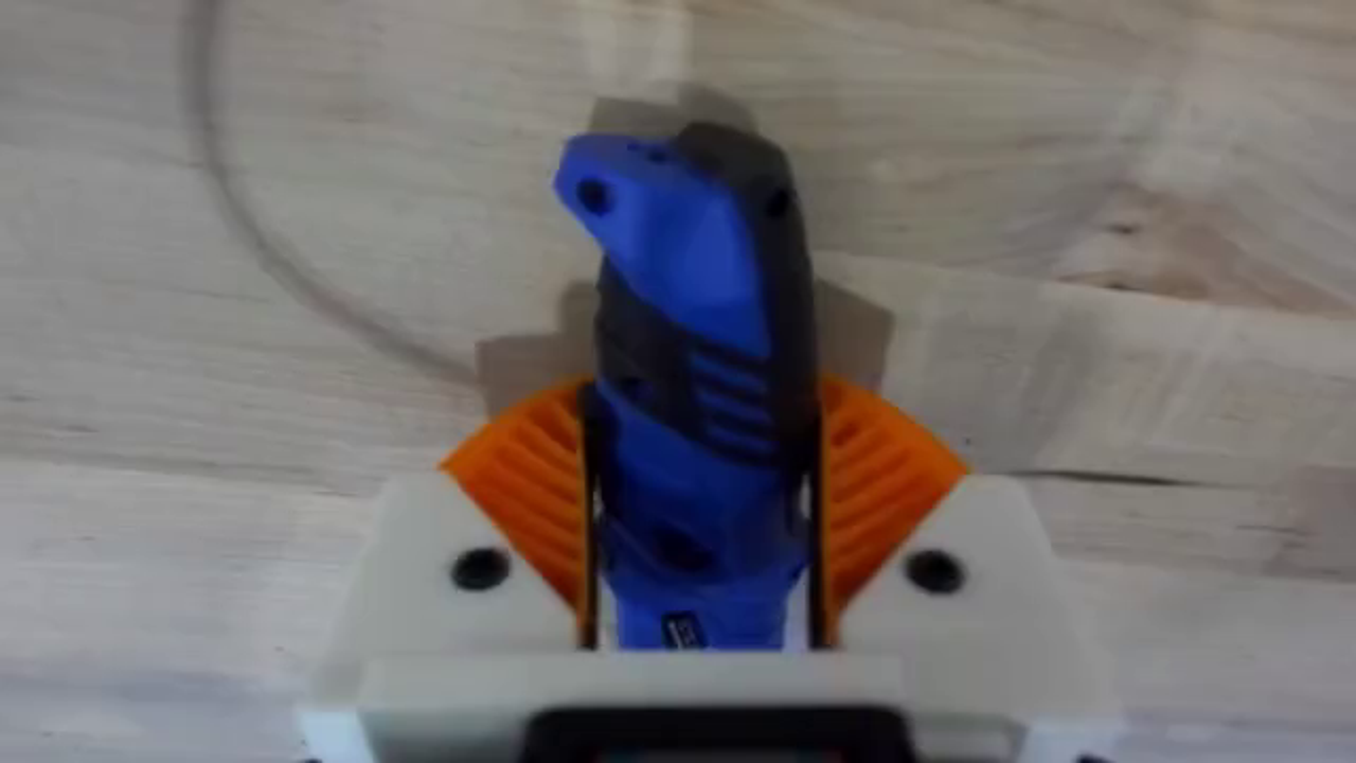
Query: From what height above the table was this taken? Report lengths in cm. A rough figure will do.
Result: Approx. 16 centimetres.
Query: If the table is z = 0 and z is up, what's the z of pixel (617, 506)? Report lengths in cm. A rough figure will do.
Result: Approx. 4 centimetres.
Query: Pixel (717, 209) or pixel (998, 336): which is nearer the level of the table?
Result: Pixel (998, 336).
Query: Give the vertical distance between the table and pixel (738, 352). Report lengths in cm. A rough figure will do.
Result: Approx. 5 centimetres.
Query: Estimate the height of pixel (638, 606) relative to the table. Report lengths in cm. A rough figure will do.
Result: Approx. 5 centimetres.
